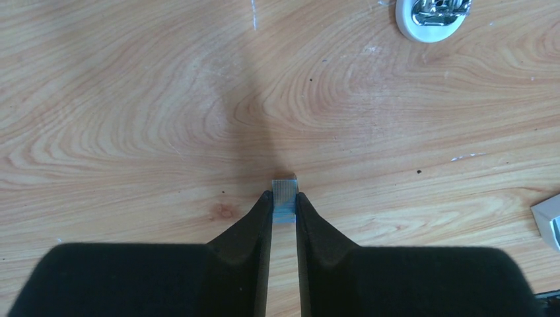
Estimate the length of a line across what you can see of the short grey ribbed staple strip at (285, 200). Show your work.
Actual size ≈ 2.4 cm
Opposite edges: (285, 179), (285, 222)
Size in the image = 222 - 179 = 43 px
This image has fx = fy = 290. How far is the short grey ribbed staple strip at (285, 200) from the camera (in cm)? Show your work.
Depth = focal length · actual size / size in the image = 290 · 2.4 / 43 = 16.2 cm
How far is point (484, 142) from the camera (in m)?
0.146
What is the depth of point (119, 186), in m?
0.147
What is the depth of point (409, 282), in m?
0.032
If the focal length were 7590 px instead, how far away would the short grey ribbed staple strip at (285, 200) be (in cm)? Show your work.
Depth = focal length · actual size / size in the image = 7590 · 2.4 / 43 = 423.6 cm
